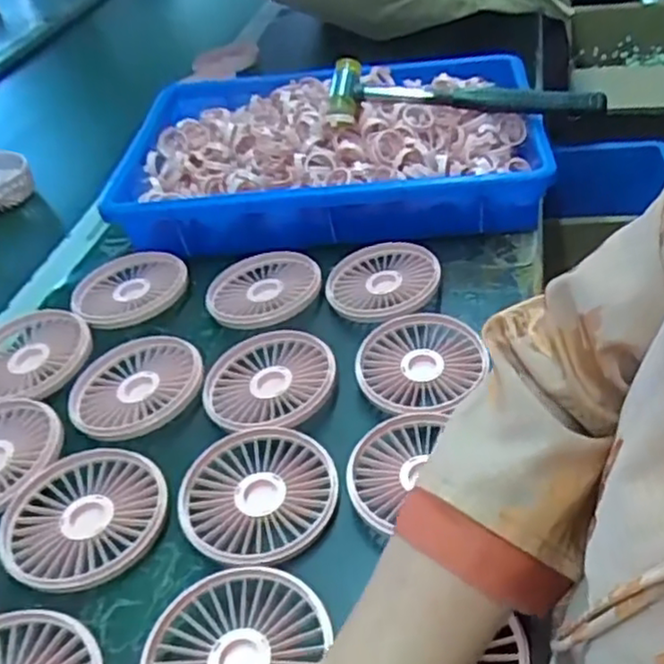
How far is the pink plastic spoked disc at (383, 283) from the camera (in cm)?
53.9
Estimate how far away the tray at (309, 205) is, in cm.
64.1
